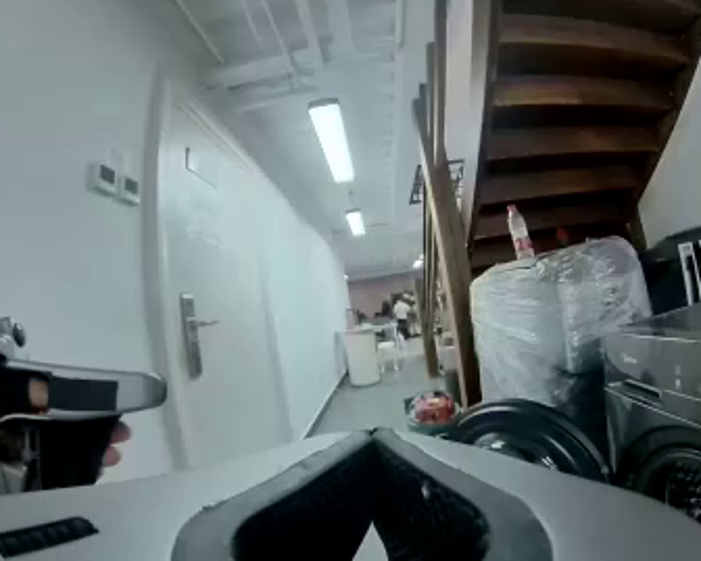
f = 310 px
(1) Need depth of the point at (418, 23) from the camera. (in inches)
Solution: Roughly 51.2 in
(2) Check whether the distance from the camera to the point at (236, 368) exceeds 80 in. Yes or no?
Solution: No
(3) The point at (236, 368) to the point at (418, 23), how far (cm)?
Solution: Roughly 196.1 cm
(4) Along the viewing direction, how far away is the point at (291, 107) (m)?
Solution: Roughly 2.203 m
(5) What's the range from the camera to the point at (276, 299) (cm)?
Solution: Roughly 222.4 cm
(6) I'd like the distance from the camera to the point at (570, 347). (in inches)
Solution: Roughly 33.3 in
